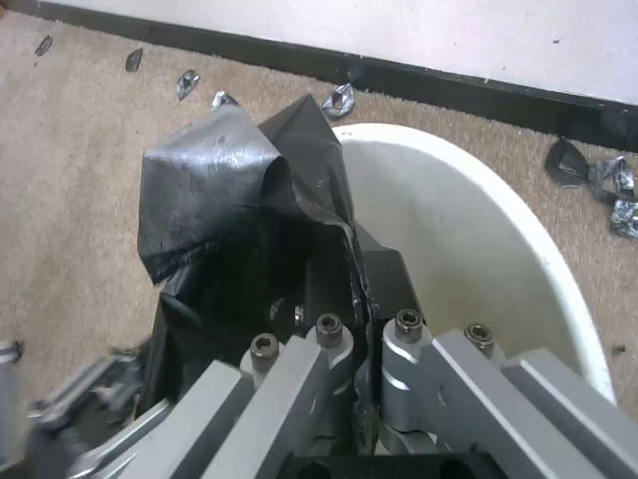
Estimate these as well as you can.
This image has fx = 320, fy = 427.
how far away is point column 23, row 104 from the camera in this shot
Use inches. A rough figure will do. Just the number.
36

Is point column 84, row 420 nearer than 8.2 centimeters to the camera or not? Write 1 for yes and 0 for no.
0

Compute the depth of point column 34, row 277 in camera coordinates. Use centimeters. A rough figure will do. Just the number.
73

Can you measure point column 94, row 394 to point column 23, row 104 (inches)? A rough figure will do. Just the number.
42

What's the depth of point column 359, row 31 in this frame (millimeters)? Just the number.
522

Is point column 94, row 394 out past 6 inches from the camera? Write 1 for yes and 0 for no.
1

